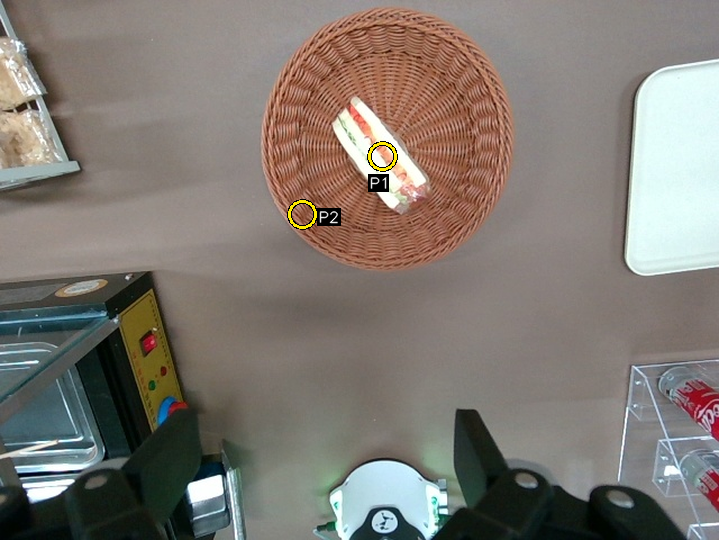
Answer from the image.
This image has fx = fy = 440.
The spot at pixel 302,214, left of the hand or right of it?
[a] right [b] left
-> [b] left
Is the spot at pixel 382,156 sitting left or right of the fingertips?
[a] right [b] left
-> [a] right
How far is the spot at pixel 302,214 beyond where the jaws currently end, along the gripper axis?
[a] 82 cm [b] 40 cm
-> [b] 40 cm
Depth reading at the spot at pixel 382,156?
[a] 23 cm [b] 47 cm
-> [b] 47 cm
